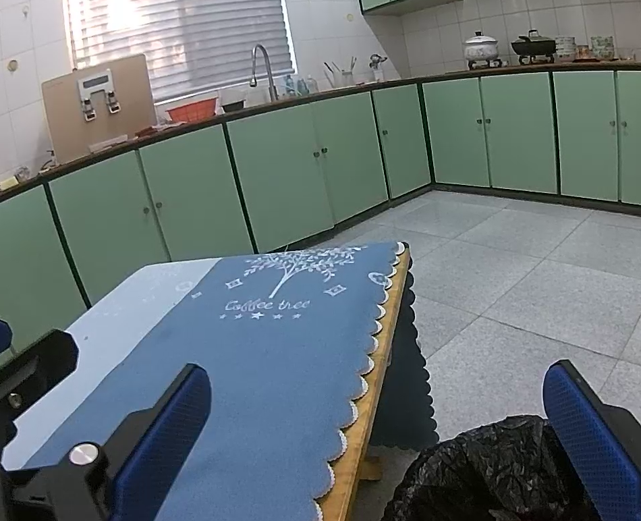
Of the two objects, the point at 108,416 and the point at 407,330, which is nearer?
the point at 108,416

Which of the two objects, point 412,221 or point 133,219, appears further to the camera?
point 412,221

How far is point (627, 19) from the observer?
1605 millimetres

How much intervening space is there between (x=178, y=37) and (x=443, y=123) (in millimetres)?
1762

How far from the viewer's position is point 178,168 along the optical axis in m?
1.781

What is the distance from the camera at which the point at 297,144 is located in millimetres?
2104

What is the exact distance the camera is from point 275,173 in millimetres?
2070

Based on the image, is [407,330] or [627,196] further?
[627,196]

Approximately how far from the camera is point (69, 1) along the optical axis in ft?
5.463

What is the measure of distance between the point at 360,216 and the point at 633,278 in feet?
5.209

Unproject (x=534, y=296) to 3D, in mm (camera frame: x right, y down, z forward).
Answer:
(742, 132, 1307)

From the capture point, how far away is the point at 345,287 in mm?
553

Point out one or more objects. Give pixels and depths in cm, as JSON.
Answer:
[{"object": "bin", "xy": [431, 489], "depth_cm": 46.2}, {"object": "table", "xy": [350, 476], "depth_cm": 29.0}, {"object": "blue scallop-edged cloth", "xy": [269, 395], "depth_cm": 38.7}]

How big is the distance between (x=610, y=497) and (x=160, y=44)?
259.0cm

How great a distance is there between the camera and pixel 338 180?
2300mm

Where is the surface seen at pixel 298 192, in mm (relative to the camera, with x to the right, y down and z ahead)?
(-119, -355, 2168)

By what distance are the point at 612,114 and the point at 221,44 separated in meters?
2.257

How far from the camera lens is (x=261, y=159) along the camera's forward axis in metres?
2.008
